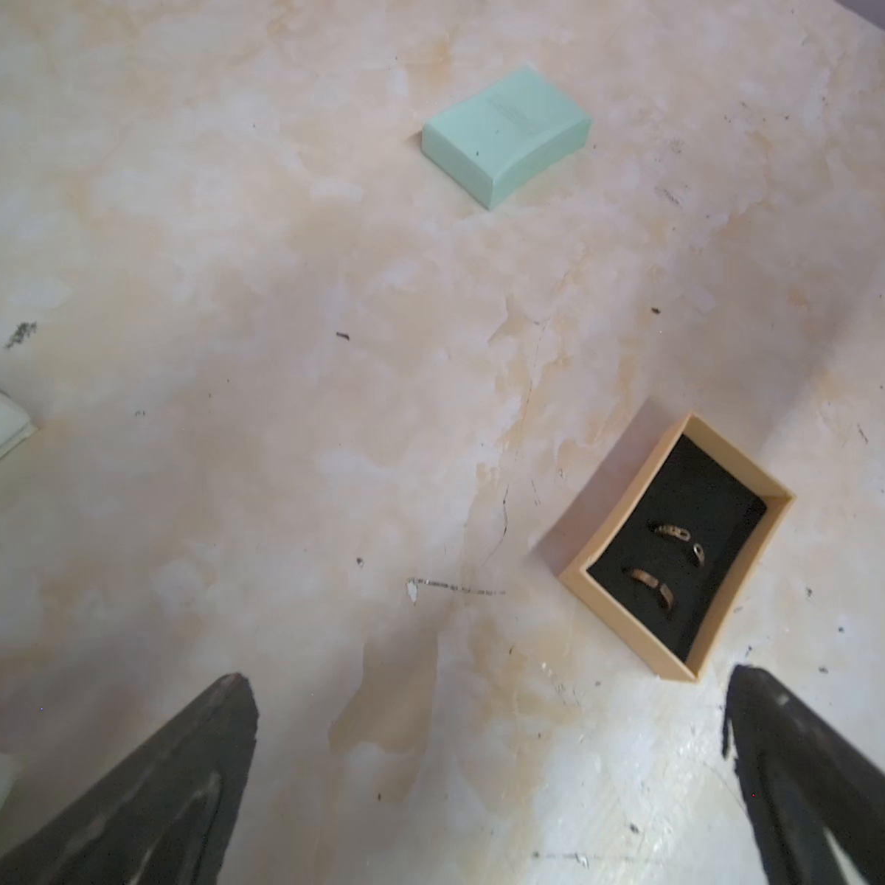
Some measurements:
| the mint green box located at x=506, y=133 offset left or right of the jaws | 1.1 cm to the right |
| range to the small tan box located at x=693, y=428 from gripper tips | 14.0 cm |
| forward reach from the jaw tips to the mint green box located at x=506, y=133 | 22.7 cm |
| in-hand camera vertical offset from the gripper's centerline to the mint green box located at x=506, y=133 | 9.7 cm up |
